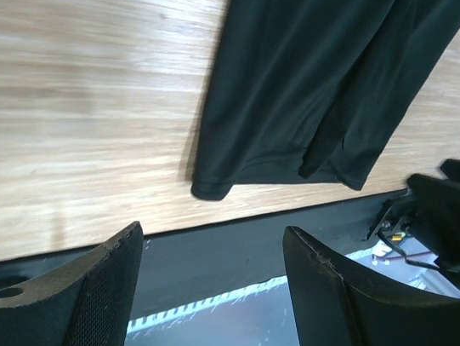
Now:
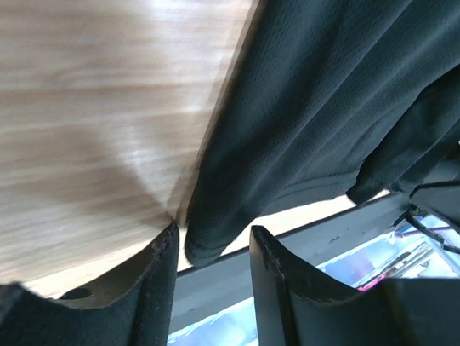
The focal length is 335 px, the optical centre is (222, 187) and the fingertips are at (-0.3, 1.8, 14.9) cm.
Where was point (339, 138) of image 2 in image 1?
[282, 117]
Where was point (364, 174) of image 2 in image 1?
[307, 155]
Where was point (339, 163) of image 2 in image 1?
[288, 144]
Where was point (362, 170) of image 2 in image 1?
[306, 153]
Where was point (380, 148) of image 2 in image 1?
[315, 137]
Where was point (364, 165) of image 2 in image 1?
[307, 151]
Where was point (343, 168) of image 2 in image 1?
[291, 148]
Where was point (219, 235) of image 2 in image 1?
[211, 174]
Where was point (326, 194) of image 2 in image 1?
[283, 169]
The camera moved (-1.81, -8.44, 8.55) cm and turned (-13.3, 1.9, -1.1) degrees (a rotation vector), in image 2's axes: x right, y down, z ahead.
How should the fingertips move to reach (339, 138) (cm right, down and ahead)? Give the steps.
In image 1: (282, 117)
Lens distortion: small
Corrected for the turn = (282, 117) rotated by (13.3, -1.9, 1.1) degrees = (277, 32)
Parallax in y = 32 − 138 = -106 px
Pixels from centre = 32 − 187 = -155 px
Depth = (focal length × move down − pixels from centre × move ahead) ÷ parallax = (335 × (-8.44) − (-155) × 8.55) ÷ (-106) = (-2827.4 − (-1325.25)) ÷ (-106) = -1502.15 ÷ (-106) = 14.2 cm
Right of the camera = (x − centre x) × depth ÷ focal length = (339 − 222) × 14.2 ÷ 335 = 5.0 cm
Down from the camera = (y − centre y) × depth ÷ focal length = (138 − 187) × 14.2 ÷ 335 = -2.1 cm
From the fingertips = (right, down, depth) − fingertips = (5.0, -2.1, 14.2) − (-0.3, 1.8, 14.9) = (5.3, -3.9, -0.7) cm
Between the fingers? no
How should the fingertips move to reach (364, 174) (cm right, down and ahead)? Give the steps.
In image 1: (307, 155)
Lens distortion: small
Corrected for the turn = (307, 155) rotated by (13.3, -1.9, 1.1) degrees = (301, 75)
Parallax in y = 75 − 174 = -99 px
Pixels from centre = 75 − 187 = -112 px
Depth = (focal length × move down − pixels from centre × move ahead) ÷ parallax = (335 × (-8.44) − (-112) × 8.55) ÷ (-99) = (-2827.4 − (-957.6)) ÷ (-99) = -1869.8 ÷ (-99) = 18.9 cm
Right of the camera = (x − centre x) × depth ÷ focal length = (364 − 222) × 18.9 ÷ 335 = 8.0 cm
Down from the camera = (y − centre y) × depth ÷ focal length = (174 − 187) × 18.9 ÷ 335 = -0.7 cm
From the fingertips = (right, down, depth) − fingertips = (8.0, -0.7, 18.9) − (-0.3, 1.8, 14.9) = (8.3, -2.5, 4.0) cm
Between the fingers? no
